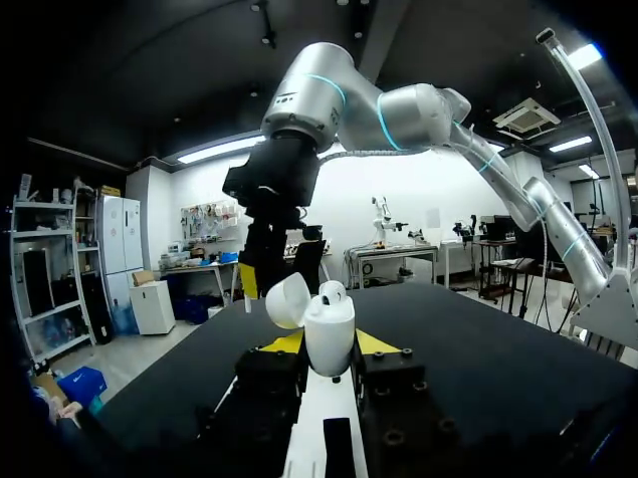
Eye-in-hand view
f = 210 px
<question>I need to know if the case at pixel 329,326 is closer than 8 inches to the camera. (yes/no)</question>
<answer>Yes.</answer>
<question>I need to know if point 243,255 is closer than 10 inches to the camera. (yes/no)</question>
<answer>Yes.</answer>
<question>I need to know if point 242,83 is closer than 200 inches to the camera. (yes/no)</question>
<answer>Yes.</answer>
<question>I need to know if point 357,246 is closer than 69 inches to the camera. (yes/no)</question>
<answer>No.</answer>
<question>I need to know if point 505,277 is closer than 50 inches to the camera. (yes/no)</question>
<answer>No.</answer>
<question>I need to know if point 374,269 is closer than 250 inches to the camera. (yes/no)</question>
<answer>Yes.</answer>
